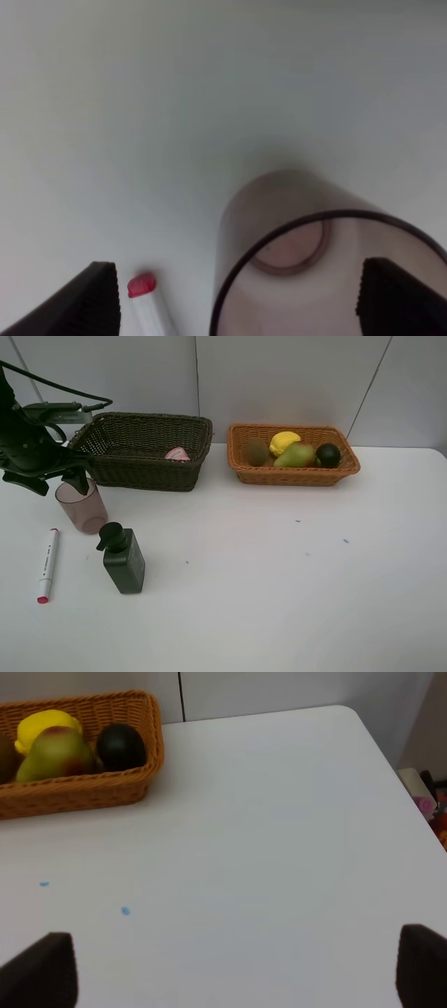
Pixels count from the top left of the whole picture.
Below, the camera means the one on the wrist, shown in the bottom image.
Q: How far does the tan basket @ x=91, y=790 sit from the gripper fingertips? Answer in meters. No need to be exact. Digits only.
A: 0.43
